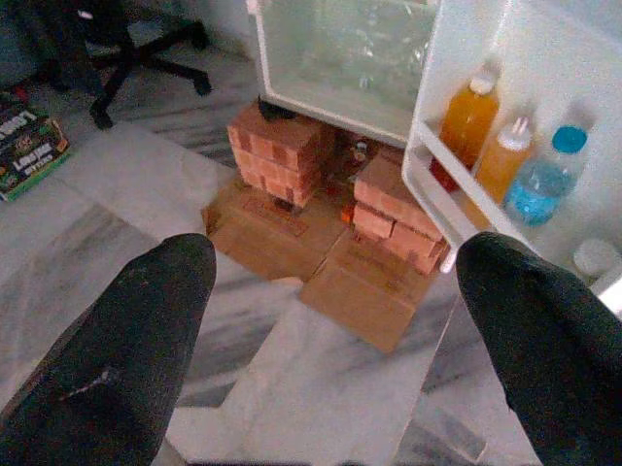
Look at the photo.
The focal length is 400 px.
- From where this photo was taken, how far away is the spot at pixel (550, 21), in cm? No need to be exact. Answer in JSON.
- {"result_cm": 43}
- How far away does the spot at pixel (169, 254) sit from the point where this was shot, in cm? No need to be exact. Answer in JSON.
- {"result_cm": 8}
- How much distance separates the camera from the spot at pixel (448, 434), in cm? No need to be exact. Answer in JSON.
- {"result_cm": 73}
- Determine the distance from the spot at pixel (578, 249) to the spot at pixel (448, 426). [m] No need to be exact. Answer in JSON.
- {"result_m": 0.46}
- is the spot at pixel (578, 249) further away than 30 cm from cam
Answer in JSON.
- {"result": true}
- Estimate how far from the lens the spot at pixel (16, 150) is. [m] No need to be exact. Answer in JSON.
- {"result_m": 1.04}
